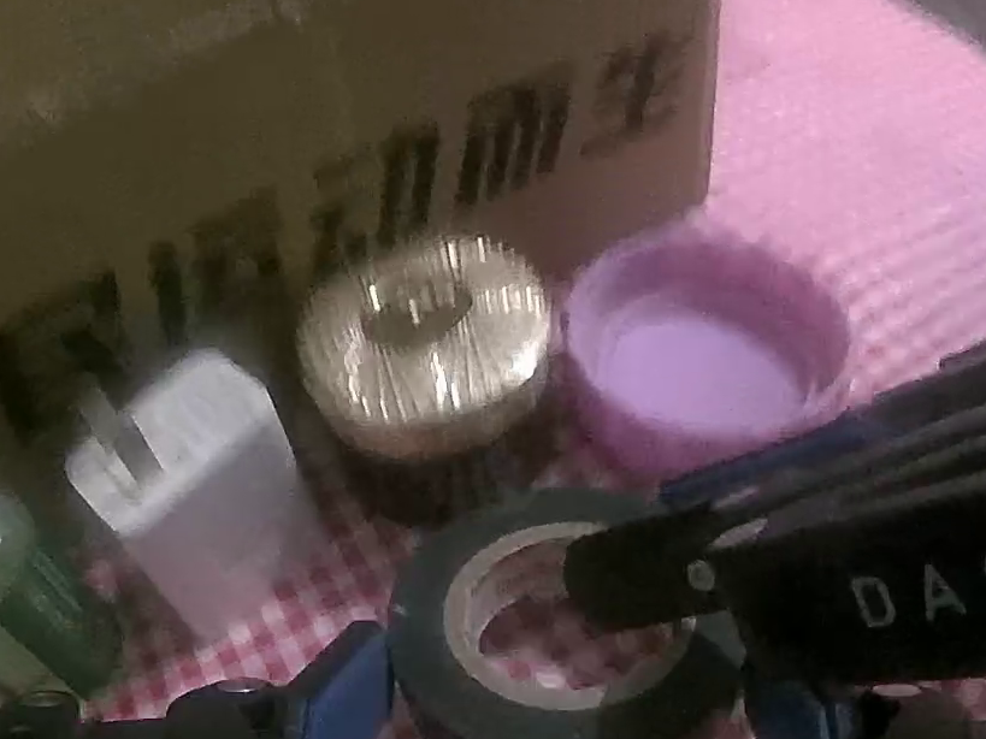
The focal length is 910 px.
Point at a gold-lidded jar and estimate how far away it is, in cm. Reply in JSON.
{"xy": [421, 349], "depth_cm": 18.0}
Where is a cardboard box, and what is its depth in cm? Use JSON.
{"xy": [81, 142], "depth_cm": 14.4}
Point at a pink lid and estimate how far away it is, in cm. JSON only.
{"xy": [709, 349], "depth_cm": 23.3}
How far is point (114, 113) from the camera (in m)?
0.14
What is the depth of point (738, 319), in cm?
23.7
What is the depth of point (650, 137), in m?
0.24
